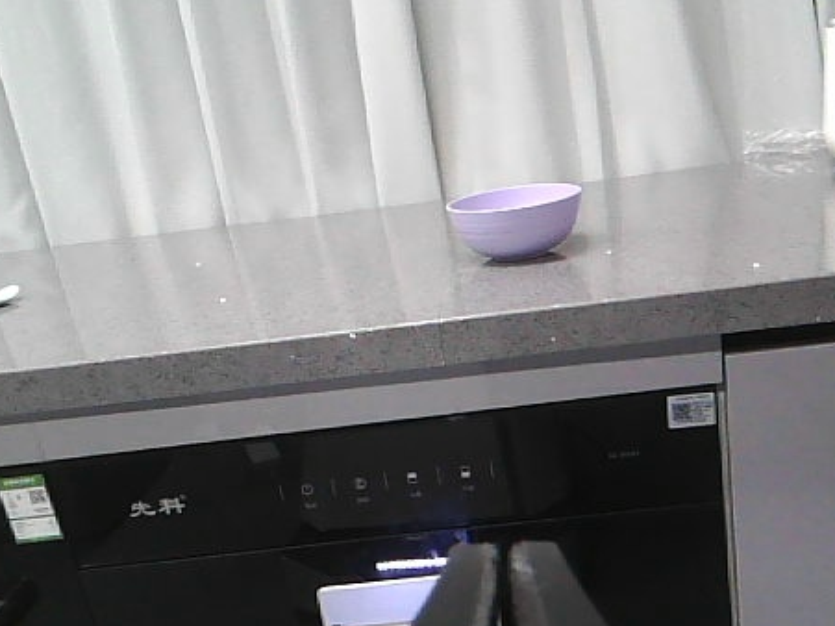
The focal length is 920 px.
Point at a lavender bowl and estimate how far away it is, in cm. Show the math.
Position in the image: (517, 221)
Endpoints: (457, 231), (576, 214)
Size in pixels = sqrt((576 - 457)**2 + (231 - 214)**2) = 120 px
Real size ~ 11.5 cm
Distance = focal length * real size / size in pixels = 920 * 11.5 / 120 = 88.2 cm
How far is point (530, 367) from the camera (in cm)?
76.8
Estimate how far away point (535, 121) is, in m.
1.316
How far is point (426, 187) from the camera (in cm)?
134.8
